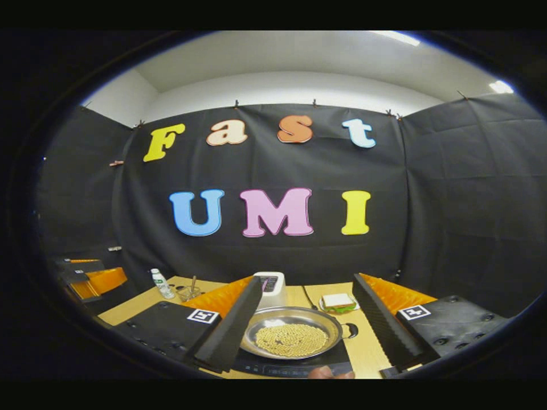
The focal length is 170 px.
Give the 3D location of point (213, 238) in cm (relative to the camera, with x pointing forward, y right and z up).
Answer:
(89.3, -33.5, -20.1)

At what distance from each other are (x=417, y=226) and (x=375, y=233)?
27.8 centimetres

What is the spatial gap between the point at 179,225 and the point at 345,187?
38.44 inches

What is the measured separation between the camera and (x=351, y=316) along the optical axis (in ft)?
1.480

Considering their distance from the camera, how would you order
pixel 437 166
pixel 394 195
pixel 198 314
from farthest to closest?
pixel 394 195, pixel 437 166, pixel 198 314

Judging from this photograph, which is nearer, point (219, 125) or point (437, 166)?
point (437, 166)

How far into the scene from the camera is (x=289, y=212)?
2.804 feet

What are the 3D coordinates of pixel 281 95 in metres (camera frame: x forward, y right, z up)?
(0.946, 0.007, 0.864)

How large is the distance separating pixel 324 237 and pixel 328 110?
33.80 inches

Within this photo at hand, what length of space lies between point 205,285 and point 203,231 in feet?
1.186

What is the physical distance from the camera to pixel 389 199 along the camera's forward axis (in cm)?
82.0

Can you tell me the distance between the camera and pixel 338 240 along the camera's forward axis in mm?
837

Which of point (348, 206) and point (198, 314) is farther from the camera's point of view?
point (348, 206)

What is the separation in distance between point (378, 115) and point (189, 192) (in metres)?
1.307

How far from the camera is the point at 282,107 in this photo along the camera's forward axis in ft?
2.814

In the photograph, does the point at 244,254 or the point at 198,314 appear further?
the point at 244,254

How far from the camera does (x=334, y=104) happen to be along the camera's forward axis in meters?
0.882

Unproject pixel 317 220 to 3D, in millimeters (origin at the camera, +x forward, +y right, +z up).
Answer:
(843, 216, -85)

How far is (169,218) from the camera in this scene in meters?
0.927

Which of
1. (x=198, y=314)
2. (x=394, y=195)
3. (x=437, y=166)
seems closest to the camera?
(x=198, y=314)

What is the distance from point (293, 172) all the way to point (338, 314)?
75.9 centimetres

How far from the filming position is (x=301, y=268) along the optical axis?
0.844 meters

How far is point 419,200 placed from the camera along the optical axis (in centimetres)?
72.1
